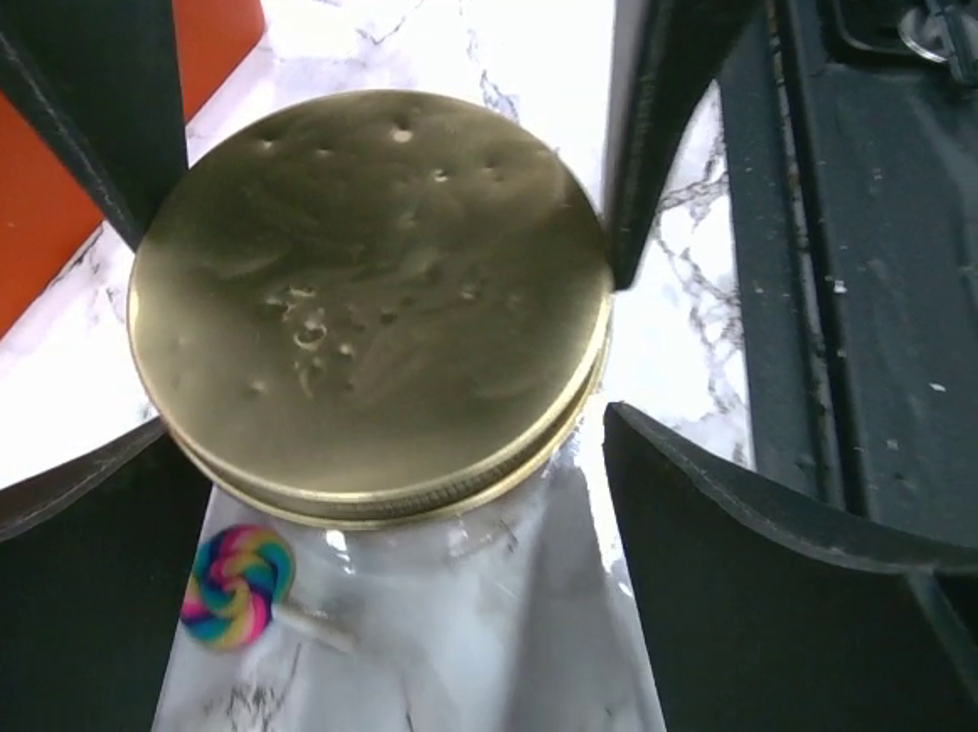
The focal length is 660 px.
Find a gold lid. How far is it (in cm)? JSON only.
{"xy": [369, 290], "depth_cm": 10.5}
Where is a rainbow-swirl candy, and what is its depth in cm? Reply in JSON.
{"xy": [243, 567], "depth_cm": 14.7}
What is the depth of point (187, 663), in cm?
14.3
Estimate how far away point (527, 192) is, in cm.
11.3
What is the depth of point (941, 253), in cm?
20.2
